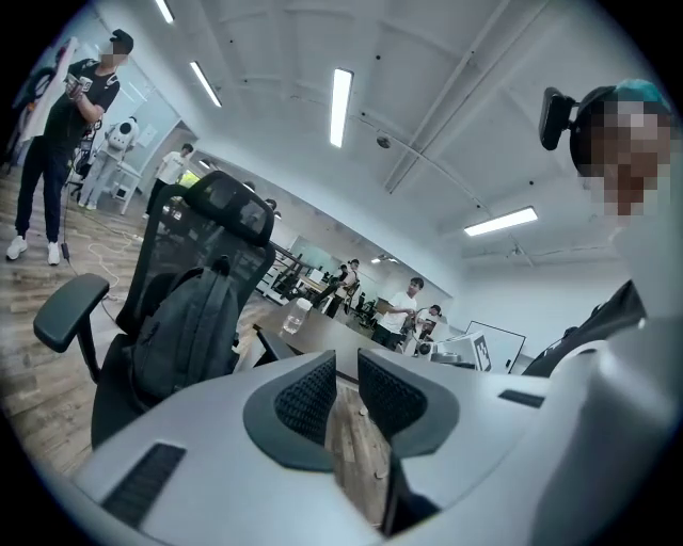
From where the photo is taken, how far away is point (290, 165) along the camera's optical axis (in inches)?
129.58

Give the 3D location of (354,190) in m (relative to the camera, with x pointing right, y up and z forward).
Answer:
(0.262, 1.859, 3.437)

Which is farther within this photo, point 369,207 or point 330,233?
point 330,233

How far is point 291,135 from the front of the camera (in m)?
3.187

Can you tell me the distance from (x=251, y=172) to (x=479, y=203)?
467.1 centimetres

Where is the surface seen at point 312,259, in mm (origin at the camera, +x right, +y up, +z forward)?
(-1032, 404, 5274)

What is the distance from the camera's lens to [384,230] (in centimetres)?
352.5

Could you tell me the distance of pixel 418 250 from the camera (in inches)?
141.50

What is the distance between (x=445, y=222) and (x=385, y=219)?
4.852 ft

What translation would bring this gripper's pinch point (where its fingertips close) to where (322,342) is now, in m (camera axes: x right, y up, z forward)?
(-0.117, -0.327, 0.707)

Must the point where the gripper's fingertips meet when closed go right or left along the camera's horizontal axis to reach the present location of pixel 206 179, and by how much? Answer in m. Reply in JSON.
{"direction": "left", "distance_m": 0.471}

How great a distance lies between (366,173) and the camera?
3425mm

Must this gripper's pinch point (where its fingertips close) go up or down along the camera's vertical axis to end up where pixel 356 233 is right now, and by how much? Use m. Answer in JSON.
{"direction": "up", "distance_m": 0.913}

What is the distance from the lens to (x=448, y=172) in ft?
7.297

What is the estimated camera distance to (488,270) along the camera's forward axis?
308.6cm

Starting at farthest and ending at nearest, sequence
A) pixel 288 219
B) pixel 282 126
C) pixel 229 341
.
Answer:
1. pixel 288 219
2. pixel 282 126
3. pixel 229 341

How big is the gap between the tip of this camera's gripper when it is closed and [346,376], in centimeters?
64.9

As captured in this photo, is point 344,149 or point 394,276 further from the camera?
point 394,276

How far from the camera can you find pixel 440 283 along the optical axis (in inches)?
142.63

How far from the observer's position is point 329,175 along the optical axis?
3371mm

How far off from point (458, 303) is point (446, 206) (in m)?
2.343

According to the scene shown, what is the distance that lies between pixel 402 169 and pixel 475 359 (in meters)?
3.461

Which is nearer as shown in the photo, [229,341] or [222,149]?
[229,341]

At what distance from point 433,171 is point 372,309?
4509mm

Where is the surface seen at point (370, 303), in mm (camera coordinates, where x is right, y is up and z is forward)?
(960, -1105, 5521)

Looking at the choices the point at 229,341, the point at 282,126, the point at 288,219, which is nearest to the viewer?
the point at 229,341

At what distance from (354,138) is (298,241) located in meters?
3.501
